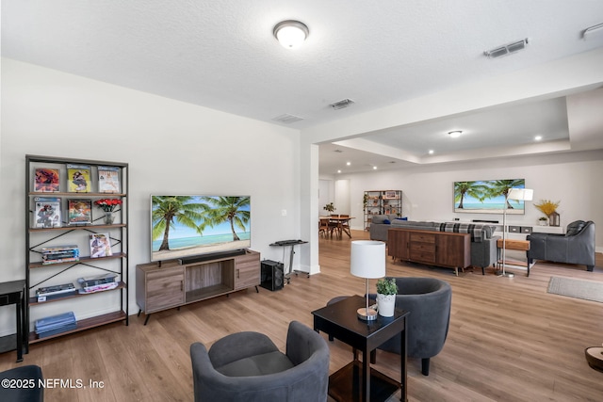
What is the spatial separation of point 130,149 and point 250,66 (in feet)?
5.95

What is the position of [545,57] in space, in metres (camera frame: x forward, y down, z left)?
(2.64, -1.37, -2.33)

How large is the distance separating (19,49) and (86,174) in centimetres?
120

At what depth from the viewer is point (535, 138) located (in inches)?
258

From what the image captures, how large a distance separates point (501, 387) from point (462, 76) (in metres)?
2.94

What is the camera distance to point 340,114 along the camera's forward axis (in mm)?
4348

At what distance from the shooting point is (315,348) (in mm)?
1448

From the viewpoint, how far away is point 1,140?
8.64ft

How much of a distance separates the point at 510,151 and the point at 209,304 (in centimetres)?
836

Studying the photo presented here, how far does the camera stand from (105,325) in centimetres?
309

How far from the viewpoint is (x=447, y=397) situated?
78.0 inches

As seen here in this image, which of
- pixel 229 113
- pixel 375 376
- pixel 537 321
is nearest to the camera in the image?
pixel 375 376

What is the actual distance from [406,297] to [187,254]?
105 inches

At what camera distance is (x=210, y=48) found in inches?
97.9

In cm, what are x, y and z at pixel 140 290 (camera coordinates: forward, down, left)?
(322, 104, 187)

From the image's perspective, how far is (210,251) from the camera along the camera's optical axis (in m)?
3.80

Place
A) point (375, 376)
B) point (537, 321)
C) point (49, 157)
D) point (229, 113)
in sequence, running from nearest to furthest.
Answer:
point (375, 376) → point (49, 157) → point (537, 321) → point (229, 113)

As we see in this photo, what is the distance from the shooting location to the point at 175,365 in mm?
2367

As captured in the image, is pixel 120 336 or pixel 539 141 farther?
pixel 539 141

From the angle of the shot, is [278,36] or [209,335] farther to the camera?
[209,335]

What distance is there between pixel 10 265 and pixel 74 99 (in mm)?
1799

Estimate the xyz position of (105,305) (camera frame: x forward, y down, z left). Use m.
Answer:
(3.22, 1.22, 2.29)

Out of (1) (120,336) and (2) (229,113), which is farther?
(2) (229,113)
